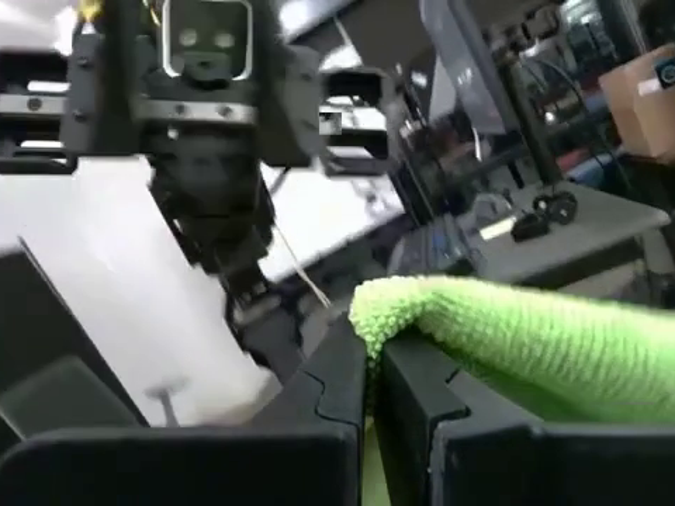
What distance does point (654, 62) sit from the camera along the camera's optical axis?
5.596 ft

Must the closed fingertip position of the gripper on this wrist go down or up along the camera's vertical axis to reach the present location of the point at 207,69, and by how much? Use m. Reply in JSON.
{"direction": "up", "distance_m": 0.096}

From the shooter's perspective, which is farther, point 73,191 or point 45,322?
point 73,191

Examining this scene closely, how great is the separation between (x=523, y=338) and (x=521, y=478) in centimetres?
5.5

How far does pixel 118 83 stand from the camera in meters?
0.17

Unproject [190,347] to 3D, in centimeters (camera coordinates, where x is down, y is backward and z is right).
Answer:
(61.7, -293.5, -95.4)

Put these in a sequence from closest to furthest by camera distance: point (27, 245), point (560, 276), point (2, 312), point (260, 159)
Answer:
point (260, 159), point (560, 276), point (2, 312), point (27, 245)

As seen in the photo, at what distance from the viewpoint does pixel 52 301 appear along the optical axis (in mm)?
2514

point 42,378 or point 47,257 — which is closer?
point 42,378

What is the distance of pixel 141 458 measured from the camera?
0.03 meters

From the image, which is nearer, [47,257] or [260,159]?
[260,159]

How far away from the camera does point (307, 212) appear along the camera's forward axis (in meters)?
2.96

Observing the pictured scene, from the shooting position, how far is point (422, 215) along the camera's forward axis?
2862 millimetres

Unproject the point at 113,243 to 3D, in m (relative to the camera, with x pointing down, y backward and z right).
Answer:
(-0.056, -2.766, -1.380)

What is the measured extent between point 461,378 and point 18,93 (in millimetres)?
223

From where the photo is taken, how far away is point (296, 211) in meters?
2.97

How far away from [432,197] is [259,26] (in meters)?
2.79

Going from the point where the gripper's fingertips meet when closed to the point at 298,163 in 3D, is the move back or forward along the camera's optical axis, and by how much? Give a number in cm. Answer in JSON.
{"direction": "forward", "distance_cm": 9.2}

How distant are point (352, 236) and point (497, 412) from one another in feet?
9.39

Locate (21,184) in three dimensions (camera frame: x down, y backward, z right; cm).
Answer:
(-38.8, -253.7, -179.8)

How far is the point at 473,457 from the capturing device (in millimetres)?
49

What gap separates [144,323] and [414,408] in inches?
118.46

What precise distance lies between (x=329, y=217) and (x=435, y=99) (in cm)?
95.7

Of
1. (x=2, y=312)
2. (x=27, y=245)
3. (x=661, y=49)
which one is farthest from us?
(x=27, y=245)

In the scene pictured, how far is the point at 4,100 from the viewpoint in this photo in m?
0.19

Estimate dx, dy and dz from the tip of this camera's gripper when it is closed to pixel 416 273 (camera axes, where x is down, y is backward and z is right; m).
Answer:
(0.017, -0.705, 0.133)

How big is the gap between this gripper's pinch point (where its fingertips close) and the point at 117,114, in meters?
0.14
